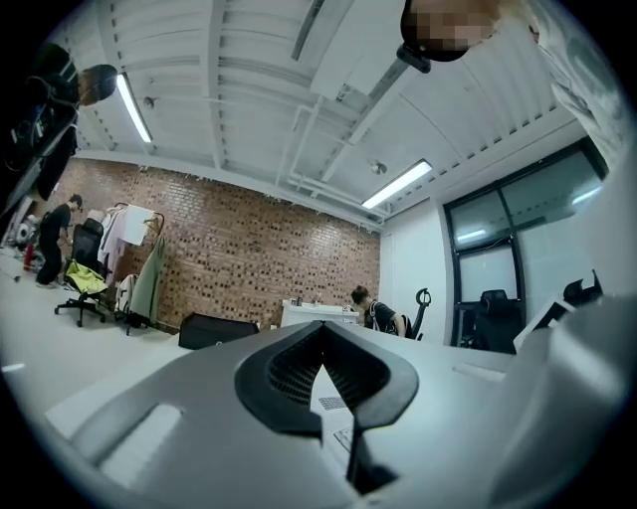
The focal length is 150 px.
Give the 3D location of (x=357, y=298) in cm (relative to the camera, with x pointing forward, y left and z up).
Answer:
(150.3, -39.0, -49.3)

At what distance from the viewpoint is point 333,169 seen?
198.0cm

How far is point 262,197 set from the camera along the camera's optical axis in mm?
2300

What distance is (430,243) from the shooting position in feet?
6.516

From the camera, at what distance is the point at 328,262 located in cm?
252.1

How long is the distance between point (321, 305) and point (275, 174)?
2.377m

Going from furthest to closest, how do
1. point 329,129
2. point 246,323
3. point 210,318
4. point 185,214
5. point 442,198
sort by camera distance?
point 442,198 > point 185,214 > point 329,129 > point 246,323 > point 210,318

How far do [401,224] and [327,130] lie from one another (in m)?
2.041

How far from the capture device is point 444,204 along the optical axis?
207.6 cm

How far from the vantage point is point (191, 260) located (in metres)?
1.698

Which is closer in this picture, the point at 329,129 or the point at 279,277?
the point at 329,129

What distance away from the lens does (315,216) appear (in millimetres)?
2613

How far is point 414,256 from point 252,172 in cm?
311.8

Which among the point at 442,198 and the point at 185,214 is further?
the point at 442,198

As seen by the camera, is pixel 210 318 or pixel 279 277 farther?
pixel 279 277

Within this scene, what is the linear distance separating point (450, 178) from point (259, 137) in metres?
2.833

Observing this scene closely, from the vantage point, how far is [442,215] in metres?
1.986

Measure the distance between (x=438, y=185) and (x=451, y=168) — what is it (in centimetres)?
33.2

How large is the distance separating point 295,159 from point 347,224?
1.541 m

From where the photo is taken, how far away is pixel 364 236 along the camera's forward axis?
2.974m

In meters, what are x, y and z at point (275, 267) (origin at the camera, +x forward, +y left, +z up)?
(2.155, 0.668, -0.240)

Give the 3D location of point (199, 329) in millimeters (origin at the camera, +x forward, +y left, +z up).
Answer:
(319, 333, -215)

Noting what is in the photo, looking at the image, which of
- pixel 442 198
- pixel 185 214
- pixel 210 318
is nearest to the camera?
pixel 210 318
